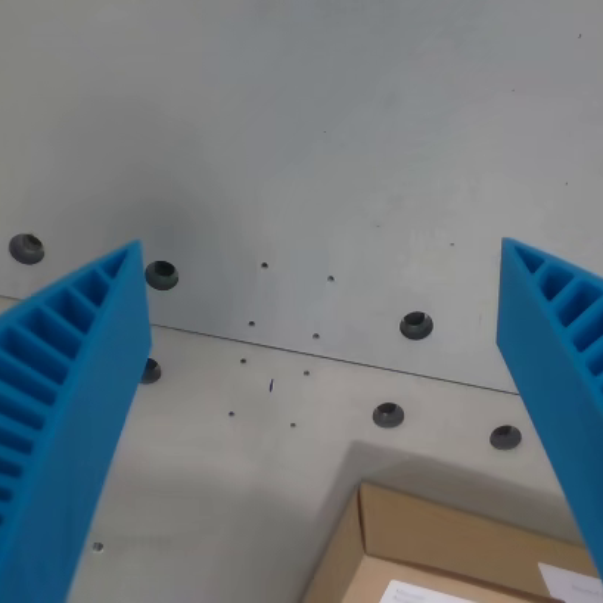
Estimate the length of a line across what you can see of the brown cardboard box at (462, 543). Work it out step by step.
Actual size ≈ 15.1 cm
Edges: (329, 543), (572, 543)
Apparent size = 572 − 329 = 243 px
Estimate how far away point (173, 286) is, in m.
0.476
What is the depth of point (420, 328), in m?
0.489
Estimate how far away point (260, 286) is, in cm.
47.6
